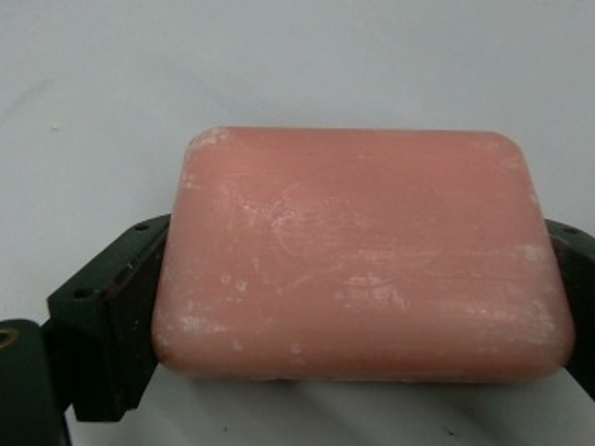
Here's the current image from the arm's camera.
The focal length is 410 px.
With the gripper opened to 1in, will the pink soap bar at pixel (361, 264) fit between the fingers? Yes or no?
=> No
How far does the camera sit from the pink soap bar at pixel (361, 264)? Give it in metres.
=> ~0.07m
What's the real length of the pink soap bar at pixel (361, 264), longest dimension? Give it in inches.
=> ~3in
